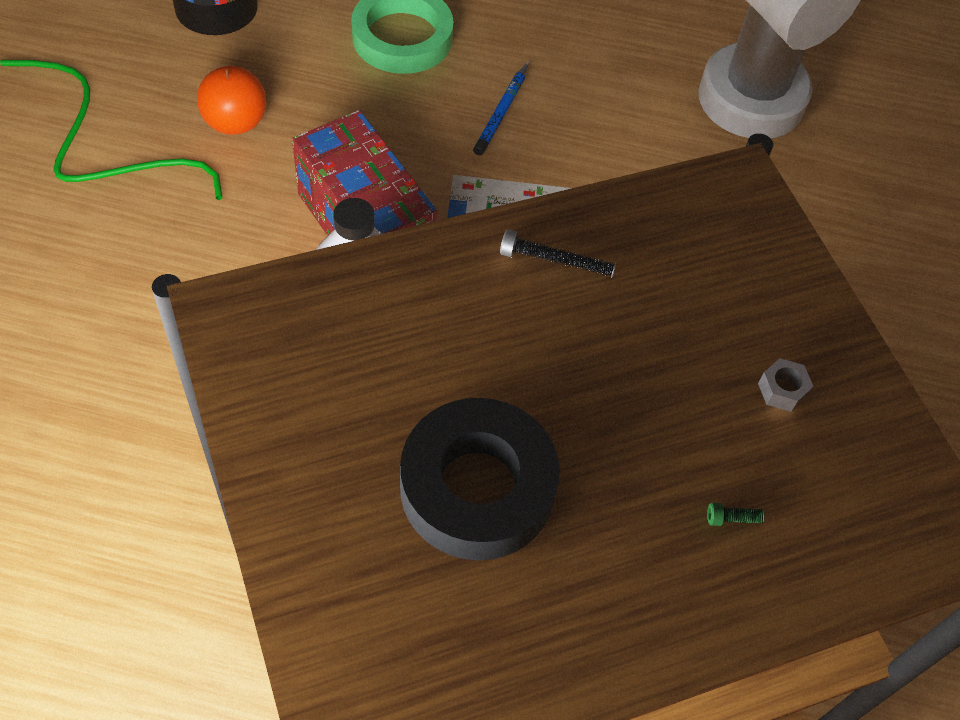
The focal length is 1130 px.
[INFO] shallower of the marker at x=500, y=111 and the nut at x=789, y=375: the nut
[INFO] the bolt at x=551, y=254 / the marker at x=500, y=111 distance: 65.9 cm
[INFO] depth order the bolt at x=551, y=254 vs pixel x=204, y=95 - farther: pixel x=204, y=95
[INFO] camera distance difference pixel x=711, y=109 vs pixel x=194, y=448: 22.1 cm
